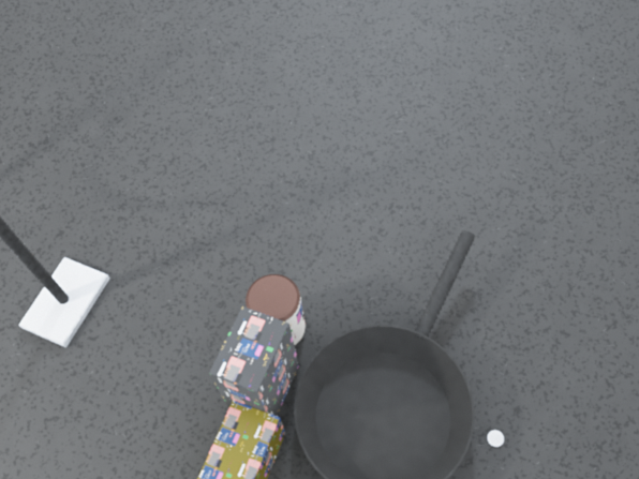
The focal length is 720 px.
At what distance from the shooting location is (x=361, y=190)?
1183 millimetres

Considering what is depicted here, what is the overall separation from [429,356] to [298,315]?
194 mm

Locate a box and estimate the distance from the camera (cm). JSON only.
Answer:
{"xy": [256, 362], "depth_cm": 87.6}

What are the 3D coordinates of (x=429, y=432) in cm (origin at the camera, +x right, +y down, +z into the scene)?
(15.0, 26.3, 98.5)

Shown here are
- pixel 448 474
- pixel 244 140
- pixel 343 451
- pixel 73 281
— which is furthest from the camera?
pixel 244 140

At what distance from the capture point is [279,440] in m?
0.97

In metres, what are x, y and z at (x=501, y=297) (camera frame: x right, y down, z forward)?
(0.272, 0.087, 1.080)

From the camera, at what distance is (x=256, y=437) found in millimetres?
913

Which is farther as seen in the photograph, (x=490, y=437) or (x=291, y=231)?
(x=291, y=231)

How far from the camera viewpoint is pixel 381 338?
1029 mm

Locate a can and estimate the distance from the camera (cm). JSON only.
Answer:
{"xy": [278, 301], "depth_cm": 97.4}

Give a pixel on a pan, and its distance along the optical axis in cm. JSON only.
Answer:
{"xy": [388, 405], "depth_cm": 100.6}

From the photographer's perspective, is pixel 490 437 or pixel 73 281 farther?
pixel 73 281

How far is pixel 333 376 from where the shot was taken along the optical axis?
1.03 metres

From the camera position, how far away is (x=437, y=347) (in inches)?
39.44

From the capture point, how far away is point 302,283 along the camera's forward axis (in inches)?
43.57

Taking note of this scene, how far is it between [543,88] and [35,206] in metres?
0.89

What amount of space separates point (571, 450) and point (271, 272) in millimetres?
497

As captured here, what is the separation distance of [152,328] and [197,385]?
116 mm

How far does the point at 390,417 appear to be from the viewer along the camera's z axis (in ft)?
3.27
